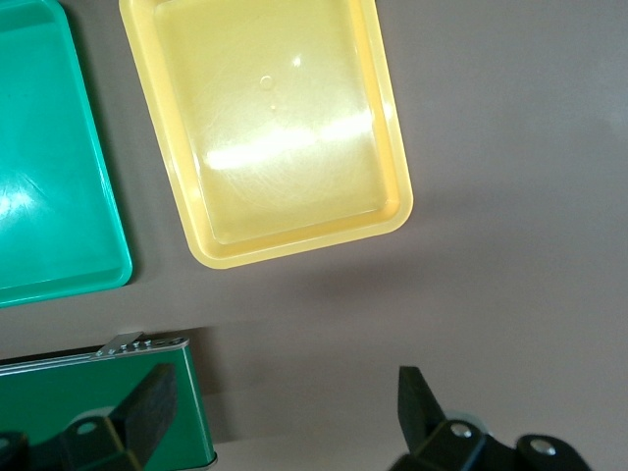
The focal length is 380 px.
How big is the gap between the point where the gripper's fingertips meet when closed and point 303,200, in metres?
0.312

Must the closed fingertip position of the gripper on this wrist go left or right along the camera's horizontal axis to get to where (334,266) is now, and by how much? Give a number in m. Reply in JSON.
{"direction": "right", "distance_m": 0.033}

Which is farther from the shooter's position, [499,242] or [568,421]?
[568,421]

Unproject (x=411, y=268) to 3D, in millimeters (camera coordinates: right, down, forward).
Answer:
(117, 38, 469)

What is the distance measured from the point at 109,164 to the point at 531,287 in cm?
54.1

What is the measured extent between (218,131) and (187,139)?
0.037 metres

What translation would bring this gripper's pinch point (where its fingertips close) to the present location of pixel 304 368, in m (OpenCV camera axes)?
(-0.005, 0.112, 0.333)

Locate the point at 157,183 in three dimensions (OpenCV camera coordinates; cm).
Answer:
(-19.4, -6.6, 46.1)

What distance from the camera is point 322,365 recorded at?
49.5 centimetres

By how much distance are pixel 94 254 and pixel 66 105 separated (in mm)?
182

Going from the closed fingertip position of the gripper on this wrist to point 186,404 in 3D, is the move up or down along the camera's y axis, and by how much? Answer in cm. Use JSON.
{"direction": "down", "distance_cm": 13.5}

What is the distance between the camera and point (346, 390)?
50.0 cm

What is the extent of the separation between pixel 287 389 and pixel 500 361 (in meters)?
0.279

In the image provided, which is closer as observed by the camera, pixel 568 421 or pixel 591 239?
pixel 591 239

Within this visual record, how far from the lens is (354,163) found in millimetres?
448

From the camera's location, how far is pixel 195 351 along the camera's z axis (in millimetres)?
498

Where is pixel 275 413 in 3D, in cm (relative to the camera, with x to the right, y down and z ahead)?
(-5.6, 23.8, 51.0)

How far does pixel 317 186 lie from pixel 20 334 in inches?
17.45

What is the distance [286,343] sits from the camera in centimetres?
49.2

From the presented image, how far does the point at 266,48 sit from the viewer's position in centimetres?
42.9

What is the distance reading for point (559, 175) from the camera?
44.3 cm

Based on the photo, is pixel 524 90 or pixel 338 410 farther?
pixel 338 410

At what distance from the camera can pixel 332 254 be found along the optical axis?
1.539 feet

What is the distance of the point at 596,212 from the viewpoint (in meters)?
0.449

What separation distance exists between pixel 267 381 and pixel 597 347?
1.397ft
